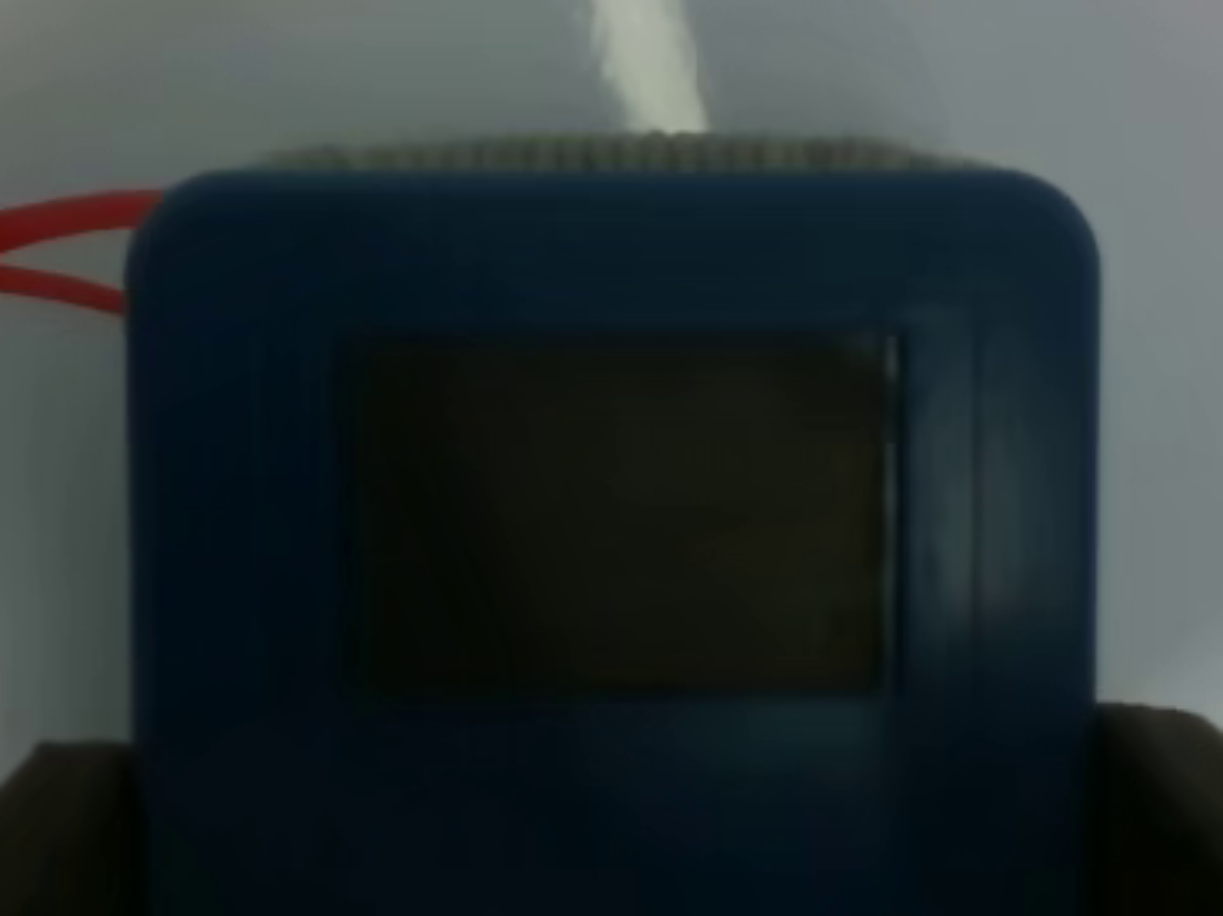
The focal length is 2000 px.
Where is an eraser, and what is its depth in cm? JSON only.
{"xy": [611, 691], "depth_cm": 11.1}
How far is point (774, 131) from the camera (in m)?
0.145
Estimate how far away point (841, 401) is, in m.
0.110
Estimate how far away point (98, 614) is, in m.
0.143
